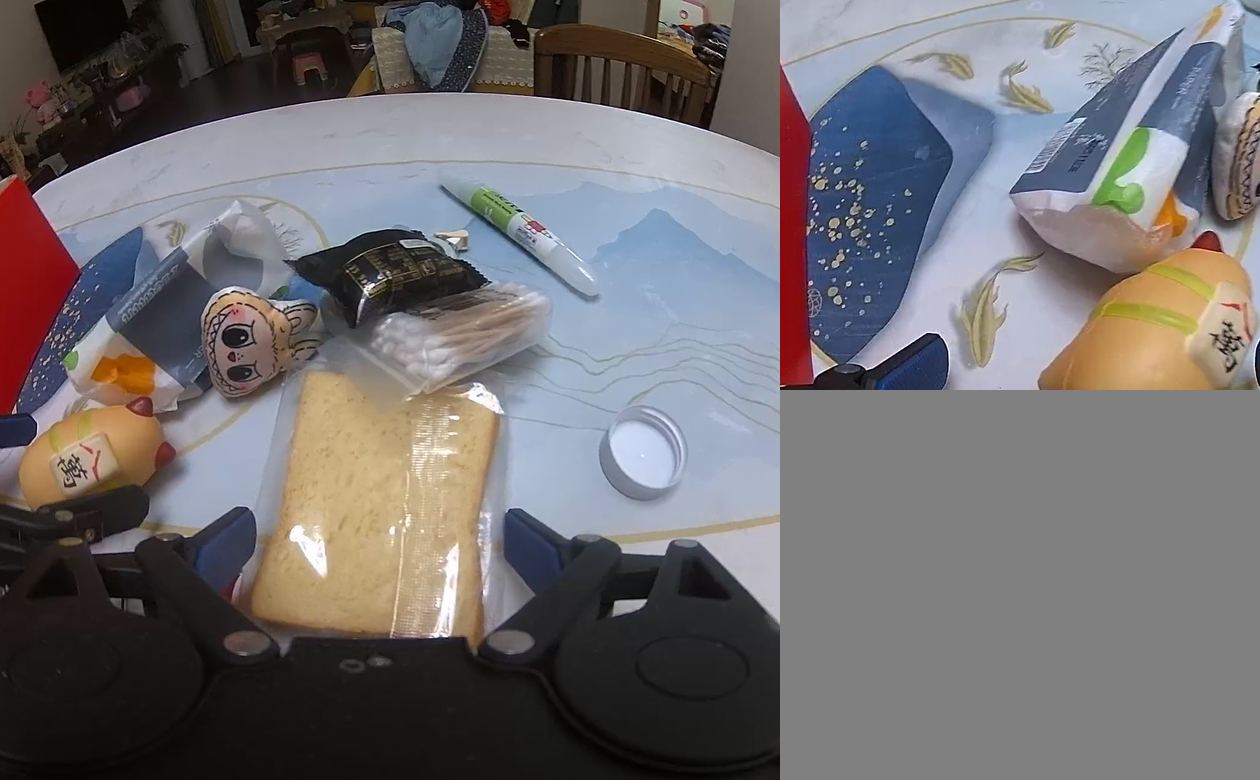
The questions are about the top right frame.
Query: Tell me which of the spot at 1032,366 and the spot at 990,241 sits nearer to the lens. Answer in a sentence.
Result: Comparing the spot at 1032,366 with the spot at 990,241, the nearer to the camera is the spot at 1032,366.
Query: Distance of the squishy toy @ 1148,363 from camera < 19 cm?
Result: yes
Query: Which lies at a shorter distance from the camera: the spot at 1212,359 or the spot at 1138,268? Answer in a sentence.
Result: Of the spot at 1212,359 and the spot at 1138,268, the one in front from the camera's view is the spot at 1212,359.
